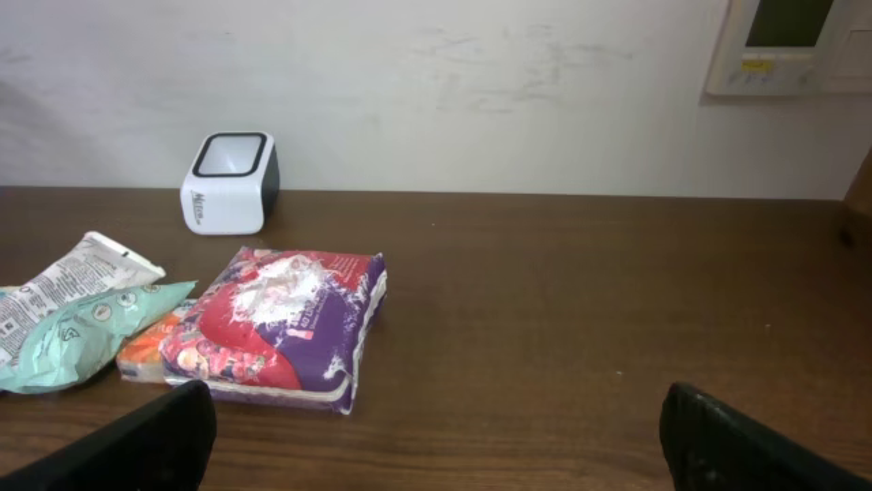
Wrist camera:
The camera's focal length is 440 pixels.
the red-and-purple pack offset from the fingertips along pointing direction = 6 inches
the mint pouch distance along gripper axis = 6 inches
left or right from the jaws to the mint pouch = Left
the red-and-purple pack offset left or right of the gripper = 4 inches left
